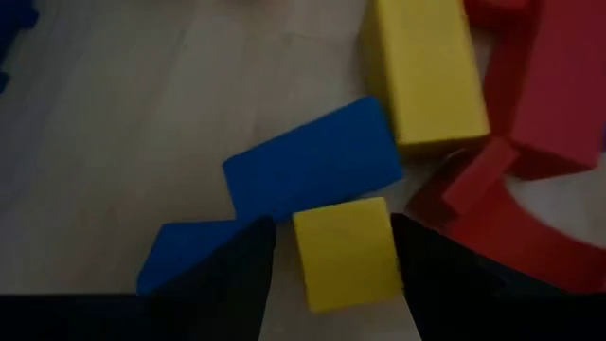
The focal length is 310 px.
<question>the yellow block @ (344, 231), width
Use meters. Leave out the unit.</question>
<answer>0.028</answer>
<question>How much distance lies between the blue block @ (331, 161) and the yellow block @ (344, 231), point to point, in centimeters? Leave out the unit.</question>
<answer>2.6</answer>
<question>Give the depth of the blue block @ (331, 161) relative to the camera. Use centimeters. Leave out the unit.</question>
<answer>10.8</answer>
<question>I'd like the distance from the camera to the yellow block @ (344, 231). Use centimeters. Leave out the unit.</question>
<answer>9.4</answer>
